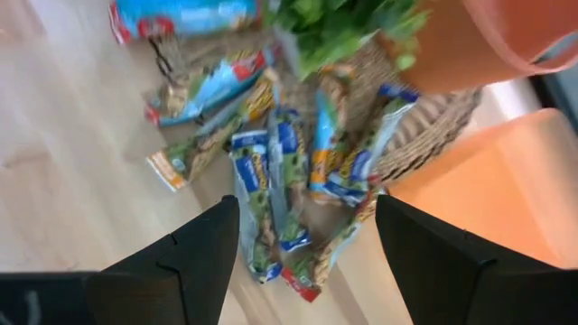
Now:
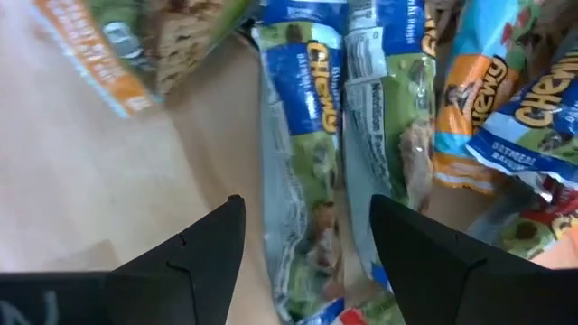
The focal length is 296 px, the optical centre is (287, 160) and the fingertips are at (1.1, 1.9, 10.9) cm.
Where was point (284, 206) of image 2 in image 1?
[248, 223]
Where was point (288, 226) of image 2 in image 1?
[251, 231]
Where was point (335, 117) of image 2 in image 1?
[265, 183]
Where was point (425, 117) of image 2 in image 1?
[300, 178]
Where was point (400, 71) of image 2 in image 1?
[288, 160]
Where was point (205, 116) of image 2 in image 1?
[207, 185]
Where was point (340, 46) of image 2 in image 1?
[265, 152]
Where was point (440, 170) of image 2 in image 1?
[316, 198]
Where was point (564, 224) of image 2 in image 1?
[361, 215]
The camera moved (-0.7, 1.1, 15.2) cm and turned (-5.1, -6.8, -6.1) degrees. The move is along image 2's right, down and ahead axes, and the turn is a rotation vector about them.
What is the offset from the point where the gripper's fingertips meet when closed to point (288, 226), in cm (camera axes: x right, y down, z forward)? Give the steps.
In image 1: (251, 231)
Lens distortion: small
Without the rotation = (251, 231) rotated by (5.1, 6.8, 6.1) degrees = (281, 201)
Disparity in y = 201 − 226 = -25 px
Pixels from centre = 201 − 160 = 41 px
Depth = (focal length × move down − pixels from centre × move ahead) / disparity = (296 × 1.1 − 41 × 15.2) / (-25) = (325.6 − 623.2) / (-25) = -297.6 / (-25) = 11.9 cm
Right of the camera = (x − centre x) × depth / focal length = (288 − 287) × 11.9 / 296 = 0.0 cm
Down from the camera = (y − centre y) × depth / focal length = (226 − 160) × 11.9 / 296 = 2.7 cm
From the fingertips = (right, down, depth) − fingertips = (0.0, 2.7, 11.9) − (1.1, 1.9, 10.9) = (-1.1, 0.8, 1.0) cm
Between the fingers? maybe
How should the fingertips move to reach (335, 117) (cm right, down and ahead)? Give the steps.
In image 1: (265, 183)
Lens distortion: small
Without the rotation = (265, 183) rotated by (5.1, 6.8, 6.1) degrees = (299, 156)
Disparity in y = 156 − 117 = 39 px
Pixels from centre = 156 − 160 = -4 px
Depth = (focal length × move down − pixels from centre × move ahead) / disparity = (296 × 1.1 − (-4) × 15.2) / 39 = (325.6 − (-60.8)) / 39 = 386.4 / 39 = 9.9 cm
Right of the camera = (x − centre x) × depth / focal length = (335 − 287) × 9.9 / 296 = 1.6 cm
Down from the camera = (y − centre y) × depth / focal length = (117 − 160) × 9.9 / 296 = -1.4 cm
From the fingertips = (right, down, depth) − fingertips = (1.6, -1.4, 9.9) − (1.1, 1.9, 10.9) = (0.5, -3.3, -1.0) cm
Between the fingers? no
